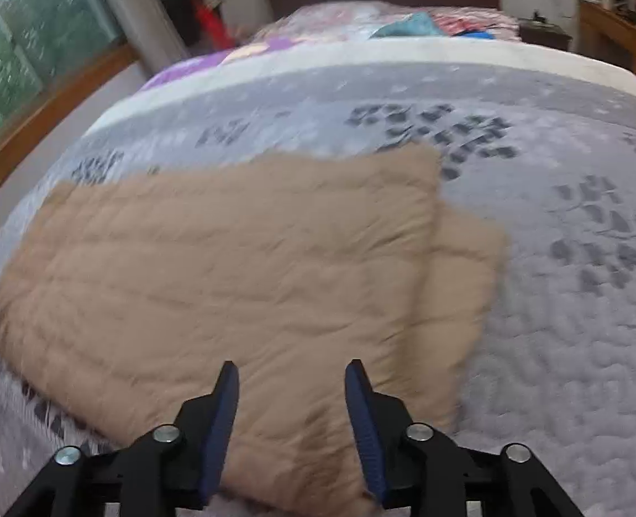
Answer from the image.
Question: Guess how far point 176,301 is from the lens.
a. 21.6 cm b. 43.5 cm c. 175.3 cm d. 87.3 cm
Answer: a

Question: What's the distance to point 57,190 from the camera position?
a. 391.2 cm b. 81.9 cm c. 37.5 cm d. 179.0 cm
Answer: c

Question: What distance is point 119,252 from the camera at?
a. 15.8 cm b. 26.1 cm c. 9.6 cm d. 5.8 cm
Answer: b

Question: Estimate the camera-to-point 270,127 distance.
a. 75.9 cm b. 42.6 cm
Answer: b

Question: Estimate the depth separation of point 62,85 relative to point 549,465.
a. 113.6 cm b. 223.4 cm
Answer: a

